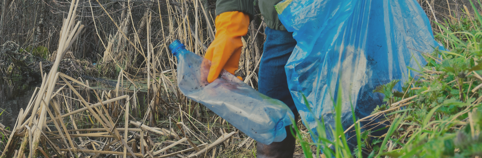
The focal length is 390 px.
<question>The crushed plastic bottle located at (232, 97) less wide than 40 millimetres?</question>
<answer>Nope</answer>
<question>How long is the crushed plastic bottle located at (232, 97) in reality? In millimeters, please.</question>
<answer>332</answer>
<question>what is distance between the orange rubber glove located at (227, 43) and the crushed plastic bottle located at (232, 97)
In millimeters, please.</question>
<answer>141</answer>
